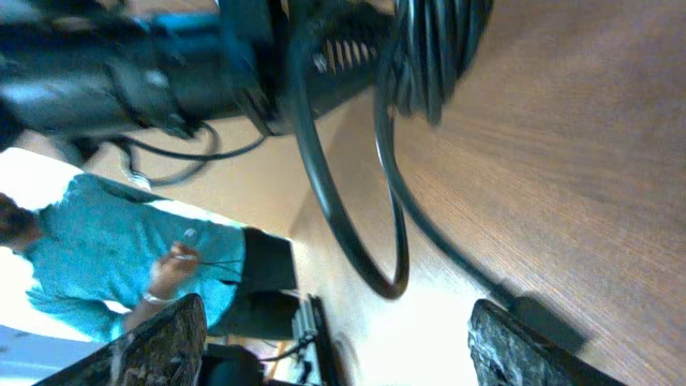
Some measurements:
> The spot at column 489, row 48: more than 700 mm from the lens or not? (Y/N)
N.
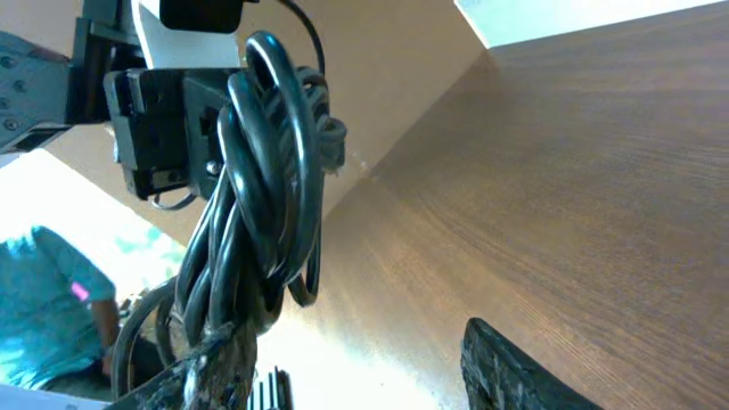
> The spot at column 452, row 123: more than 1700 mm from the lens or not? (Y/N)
N.
